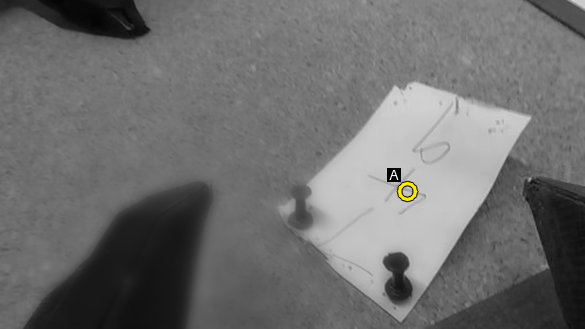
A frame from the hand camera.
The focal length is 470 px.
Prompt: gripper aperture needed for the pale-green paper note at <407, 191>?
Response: 2 inches

